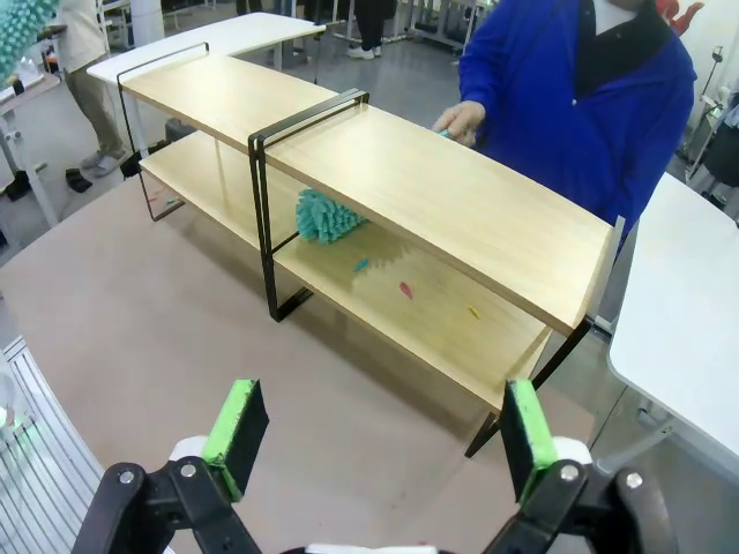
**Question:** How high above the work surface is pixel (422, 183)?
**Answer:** 33.8 cm

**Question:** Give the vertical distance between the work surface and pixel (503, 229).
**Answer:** 33.7 cm

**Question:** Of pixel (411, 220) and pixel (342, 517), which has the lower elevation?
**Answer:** pixel (342, 517)

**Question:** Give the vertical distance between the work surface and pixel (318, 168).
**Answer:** 33.8 cm

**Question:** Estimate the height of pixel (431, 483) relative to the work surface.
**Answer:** 0.0 cm

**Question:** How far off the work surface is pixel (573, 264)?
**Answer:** 33.5 cm

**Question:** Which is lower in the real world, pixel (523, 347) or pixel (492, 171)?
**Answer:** pixel (523, 347)

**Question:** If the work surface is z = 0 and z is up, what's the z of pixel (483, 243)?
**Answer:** 33.8 cm

